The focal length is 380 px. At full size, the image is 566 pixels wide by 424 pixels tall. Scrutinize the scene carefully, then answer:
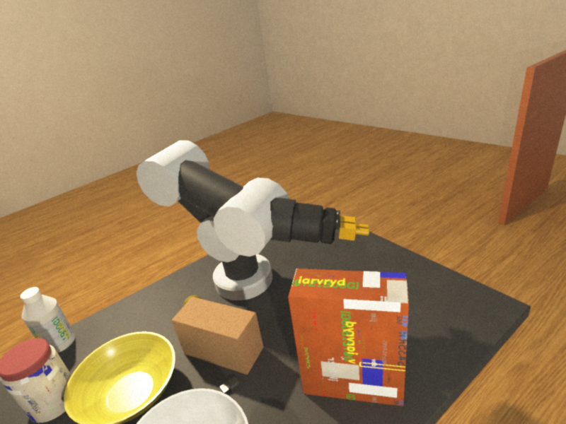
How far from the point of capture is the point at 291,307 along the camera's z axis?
50.4cm

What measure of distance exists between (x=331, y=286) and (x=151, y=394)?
1.211 ft

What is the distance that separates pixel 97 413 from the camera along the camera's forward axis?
1.976 feet

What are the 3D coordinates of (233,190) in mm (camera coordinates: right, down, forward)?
(-86, -38, 663)

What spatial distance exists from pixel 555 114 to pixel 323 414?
95.73 inches

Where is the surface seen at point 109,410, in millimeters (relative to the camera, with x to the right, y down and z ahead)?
(-280, 321, 610)

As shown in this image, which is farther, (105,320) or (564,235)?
(564,235)

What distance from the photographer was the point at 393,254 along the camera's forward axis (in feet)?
2.851

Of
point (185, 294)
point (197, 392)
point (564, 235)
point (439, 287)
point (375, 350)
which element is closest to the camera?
point (375, 350)

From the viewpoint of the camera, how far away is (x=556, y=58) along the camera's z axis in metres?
1.974

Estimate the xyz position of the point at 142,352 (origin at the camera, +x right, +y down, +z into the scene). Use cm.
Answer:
(-25.4, 25.4, 68.6)

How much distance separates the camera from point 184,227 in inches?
109.76

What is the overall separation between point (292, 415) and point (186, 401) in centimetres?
15.9

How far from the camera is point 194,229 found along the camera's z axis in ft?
8.996

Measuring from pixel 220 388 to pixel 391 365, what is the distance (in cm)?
28.5

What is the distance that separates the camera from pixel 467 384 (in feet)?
1.960

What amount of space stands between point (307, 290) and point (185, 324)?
10.16 inches

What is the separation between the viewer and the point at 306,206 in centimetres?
64.0

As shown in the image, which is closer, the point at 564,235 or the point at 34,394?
the point at 34,394

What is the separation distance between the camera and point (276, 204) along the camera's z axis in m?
0.635

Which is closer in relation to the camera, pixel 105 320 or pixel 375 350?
pixel 375 350

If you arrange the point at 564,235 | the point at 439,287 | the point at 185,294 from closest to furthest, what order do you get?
the point at 439,287
the point at 185,294
the point at 564,235

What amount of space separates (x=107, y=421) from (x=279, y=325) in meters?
0.319
